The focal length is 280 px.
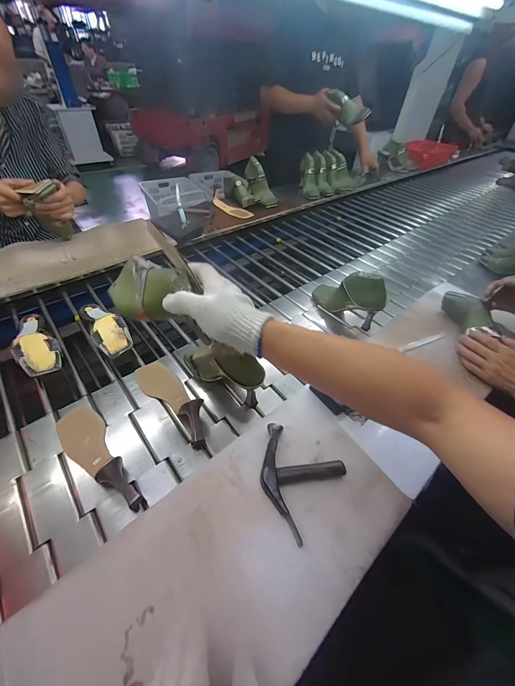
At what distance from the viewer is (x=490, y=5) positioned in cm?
122.8

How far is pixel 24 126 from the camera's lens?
2.978 ft

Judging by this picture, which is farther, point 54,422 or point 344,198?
point 344,198

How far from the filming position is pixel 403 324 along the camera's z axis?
0.71m

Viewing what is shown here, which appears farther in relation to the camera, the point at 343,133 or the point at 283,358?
the point at 343,133

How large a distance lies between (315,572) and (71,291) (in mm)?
928

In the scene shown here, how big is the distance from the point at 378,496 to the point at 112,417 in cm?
49.9

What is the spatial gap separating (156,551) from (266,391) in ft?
1.10

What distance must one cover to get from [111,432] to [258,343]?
1.237ft

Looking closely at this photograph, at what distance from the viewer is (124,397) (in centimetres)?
58.4

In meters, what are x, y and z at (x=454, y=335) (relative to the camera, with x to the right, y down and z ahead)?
(0.458, -0.018, 0.644)

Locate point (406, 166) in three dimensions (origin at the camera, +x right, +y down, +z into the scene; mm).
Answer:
(1016, -1203, 1882)

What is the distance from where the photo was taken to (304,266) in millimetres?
996

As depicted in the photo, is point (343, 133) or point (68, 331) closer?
point (68, 331)

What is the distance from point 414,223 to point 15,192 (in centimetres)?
152.4

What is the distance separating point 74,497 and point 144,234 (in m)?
0.86

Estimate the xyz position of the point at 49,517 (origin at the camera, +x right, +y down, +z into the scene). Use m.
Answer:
(-0.327, 0.274, 0.435)

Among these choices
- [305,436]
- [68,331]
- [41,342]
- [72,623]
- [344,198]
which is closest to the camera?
[72,623]

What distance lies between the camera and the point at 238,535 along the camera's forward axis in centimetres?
37.7

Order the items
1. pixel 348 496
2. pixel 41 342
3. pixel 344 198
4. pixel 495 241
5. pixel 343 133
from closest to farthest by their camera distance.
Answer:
pixel 348 496, pixel 41 342, pixel 495 241, pixel 344 198, pixel 343 133

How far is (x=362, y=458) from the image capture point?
458 millimetres

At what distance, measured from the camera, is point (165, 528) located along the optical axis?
0.39m

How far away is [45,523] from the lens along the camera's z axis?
0.43m
